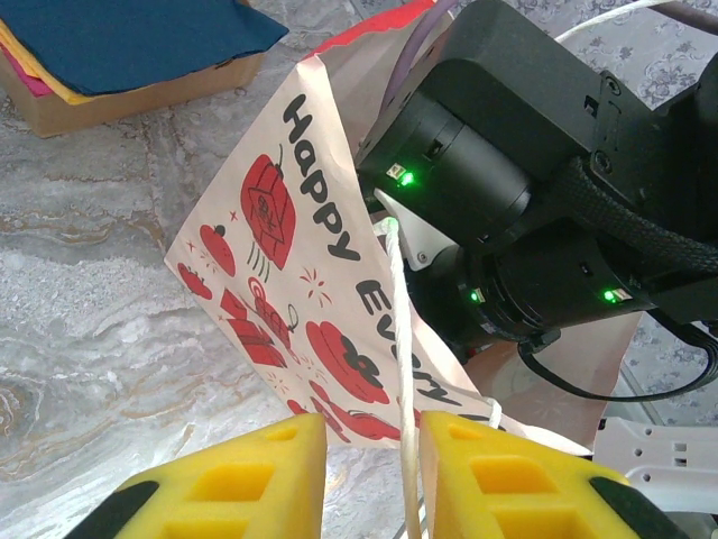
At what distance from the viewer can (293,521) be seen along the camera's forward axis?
0.06 metres

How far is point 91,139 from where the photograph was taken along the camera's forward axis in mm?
361

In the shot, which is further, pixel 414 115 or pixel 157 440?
pixel 157 440

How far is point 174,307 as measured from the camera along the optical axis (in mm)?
359

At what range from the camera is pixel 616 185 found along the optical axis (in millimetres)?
127

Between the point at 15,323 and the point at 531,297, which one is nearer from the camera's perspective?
the point at 531,297

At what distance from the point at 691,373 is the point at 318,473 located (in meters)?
0.73

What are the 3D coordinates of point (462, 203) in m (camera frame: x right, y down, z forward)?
(0.033, -0.022, 0.147)

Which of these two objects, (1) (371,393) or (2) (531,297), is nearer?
(2) (531,297)

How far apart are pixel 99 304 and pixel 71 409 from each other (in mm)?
76

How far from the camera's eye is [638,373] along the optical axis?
678 mm

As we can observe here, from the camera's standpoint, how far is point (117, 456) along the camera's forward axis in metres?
0.31

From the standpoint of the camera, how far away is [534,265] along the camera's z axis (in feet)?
0.56

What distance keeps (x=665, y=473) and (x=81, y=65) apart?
0.51m

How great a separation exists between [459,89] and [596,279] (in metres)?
0.08

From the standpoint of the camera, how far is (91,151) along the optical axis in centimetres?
35.9

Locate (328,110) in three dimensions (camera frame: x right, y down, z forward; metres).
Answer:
(-0.014, -0.060, 0.166)

